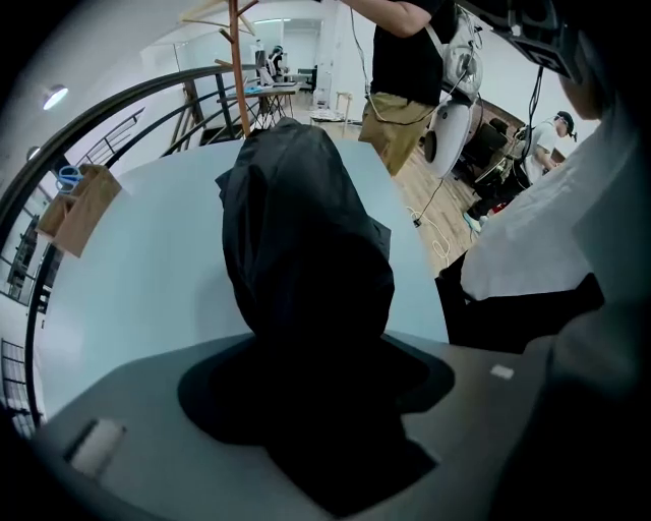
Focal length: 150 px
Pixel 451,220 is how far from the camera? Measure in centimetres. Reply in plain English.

The estimated depth of pixel 451,220 from the camera is 107.3 centimetres.

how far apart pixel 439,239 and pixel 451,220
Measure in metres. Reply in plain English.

Measured point to point, pixel 439,239 and pixel 451,220 are 0.321 metres apart.

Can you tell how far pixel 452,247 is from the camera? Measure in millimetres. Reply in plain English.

From the viewpoint of this photo, pixel 452,247 is 954 millimetres away.

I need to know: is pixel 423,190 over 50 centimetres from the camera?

Yes

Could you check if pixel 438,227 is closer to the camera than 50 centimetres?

No

